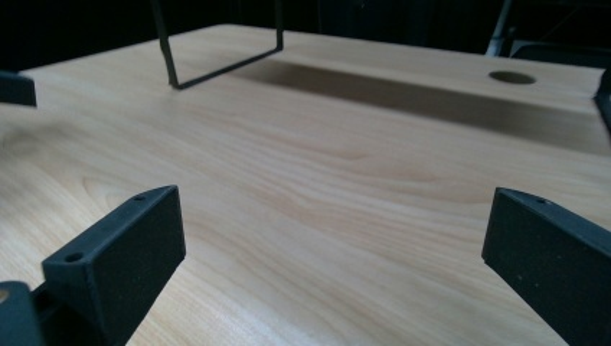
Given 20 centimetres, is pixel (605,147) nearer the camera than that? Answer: nope
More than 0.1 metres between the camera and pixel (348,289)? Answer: yep
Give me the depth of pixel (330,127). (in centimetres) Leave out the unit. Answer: 36.6
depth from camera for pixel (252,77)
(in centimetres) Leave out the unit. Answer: 52.0
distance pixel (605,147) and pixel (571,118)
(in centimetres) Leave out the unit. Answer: 6.9
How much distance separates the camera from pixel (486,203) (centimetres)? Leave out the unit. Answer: 25.3
